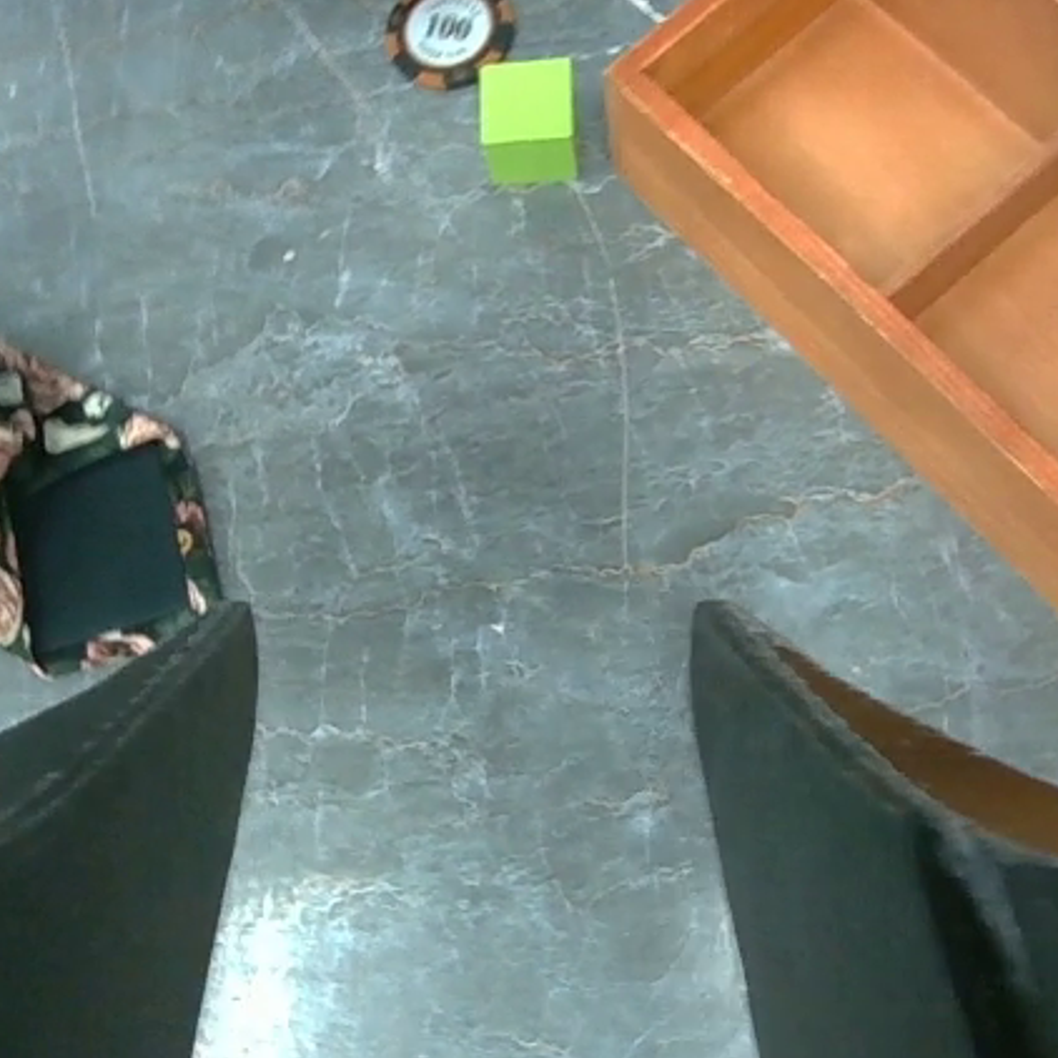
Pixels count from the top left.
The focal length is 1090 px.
How much distance separates the camera from the poker chip? Round it. Don't use digits. Answer: thirty-three centimetres
Does the green cube measure less than 1 centimetre from side to side? Answer: nope
